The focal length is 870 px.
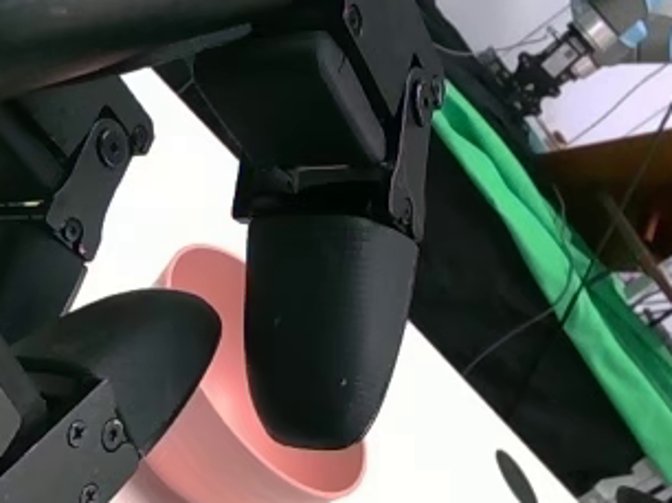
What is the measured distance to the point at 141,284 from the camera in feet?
1.363

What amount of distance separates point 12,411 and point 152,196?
0.391 meters

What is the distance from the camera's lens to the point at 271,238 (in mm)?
140

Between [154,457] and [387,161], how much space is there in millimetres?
209

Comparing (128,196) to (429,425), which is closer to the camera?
(128,196)

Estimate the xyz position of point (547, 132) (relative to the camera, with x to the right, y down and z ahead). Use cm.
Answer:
(47.1, -26.5, 193.8)

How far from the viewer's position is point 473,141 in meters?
1.007

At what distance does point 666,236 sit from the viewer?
1205 millimetres

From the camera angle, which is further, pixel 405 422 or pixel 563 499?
pixel 563 499

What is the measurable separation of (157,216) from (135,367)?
1.182 feet

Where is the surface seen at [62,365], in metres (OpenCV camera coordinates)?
(-0.036, 0.015, 0.114)

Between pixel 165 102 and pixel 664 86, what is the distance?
5.522ft

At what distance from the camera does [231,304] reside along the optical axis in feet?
1.247

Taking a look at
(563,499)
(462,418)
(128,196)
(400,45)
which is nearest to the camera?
(400,45)

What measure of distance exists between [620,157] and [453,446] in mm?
716

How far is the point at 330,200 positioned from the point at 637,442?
104.6cm

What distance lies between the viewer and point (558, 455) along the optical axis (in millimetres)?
1099

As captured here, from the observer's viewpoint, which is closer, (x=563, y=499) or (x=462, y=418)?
(x=462, y=418)

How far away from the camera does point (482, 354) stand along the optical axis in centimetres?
102.8

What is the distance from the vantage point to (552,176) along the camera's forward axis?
1319mm

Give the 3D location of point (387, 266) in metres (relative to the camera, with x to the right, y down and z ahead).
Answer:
(0.008, 0.002, 0.142)

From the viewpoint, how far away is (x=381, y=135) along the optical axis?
0.138m

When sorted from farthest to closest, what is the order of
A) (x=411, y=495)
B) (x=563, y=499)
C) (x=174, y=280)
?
(x=563, y=499) > (x=411, y=495) > (x=174, y=280)
